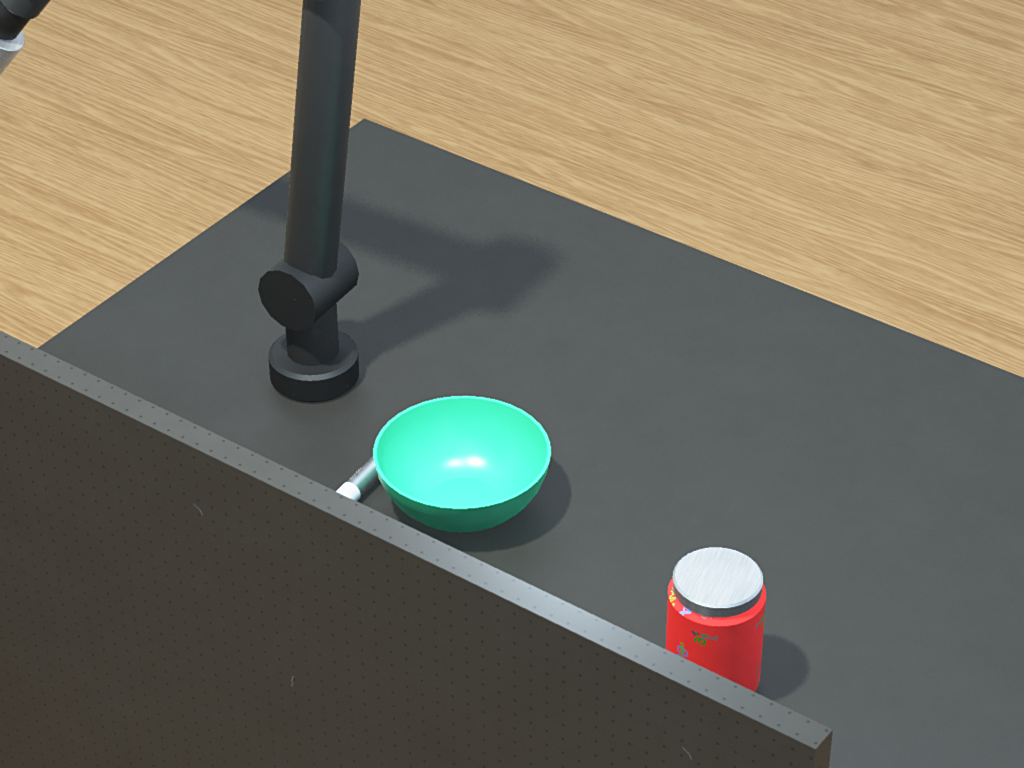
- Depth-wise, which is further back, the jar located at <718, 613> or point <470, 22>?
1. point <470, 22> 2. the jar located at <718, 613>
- 1
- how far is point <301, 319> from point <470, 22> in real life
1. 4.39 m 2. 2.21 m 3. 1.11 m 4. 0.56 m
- 2
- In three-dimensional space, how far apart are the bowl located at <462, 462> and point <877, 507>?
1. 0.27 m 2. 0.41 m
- 2
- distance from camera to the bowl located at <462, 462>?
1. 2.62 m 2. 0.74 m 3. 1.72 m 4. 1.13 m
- 1
